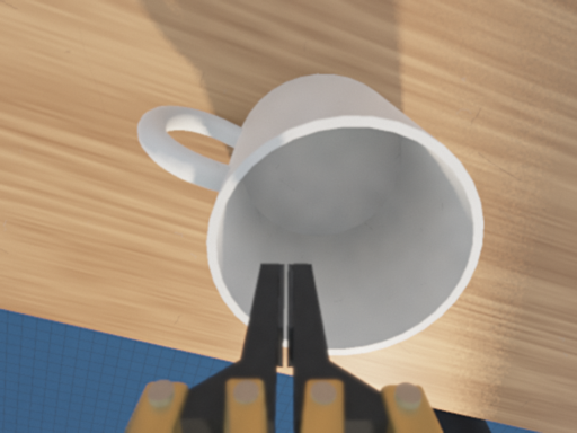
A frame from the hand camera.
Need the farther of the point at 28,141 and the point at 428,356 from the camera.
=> The point at 428,356
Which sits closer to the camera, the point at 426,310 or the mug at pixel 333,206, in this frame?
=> The point at 426,310
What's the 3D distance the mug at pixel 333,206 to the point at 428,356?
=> 13.9 centimetres
